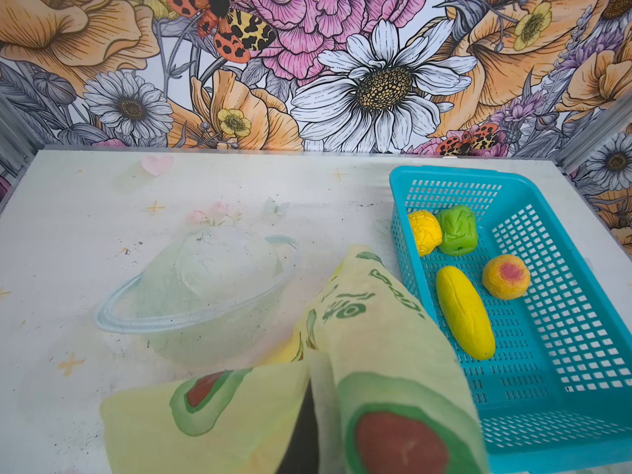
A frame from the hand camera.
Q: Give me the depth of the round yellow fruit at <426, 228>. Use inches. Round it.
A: 16 in from the camera.
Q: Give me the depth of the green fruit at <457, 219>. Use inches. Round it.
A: 17 in from the camera.
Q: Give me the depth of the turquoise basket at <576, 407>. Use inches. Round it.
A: 14 in from the camera.
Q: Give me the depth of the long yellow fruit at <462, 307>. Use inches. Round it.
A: 15 in from the camera.
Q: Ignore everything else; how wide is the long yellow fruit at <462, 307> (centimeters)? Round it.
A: Just about 5 cm.
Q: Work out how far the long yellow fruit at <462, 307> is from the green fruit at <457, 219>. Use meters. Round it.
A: About 0.13 m apart.
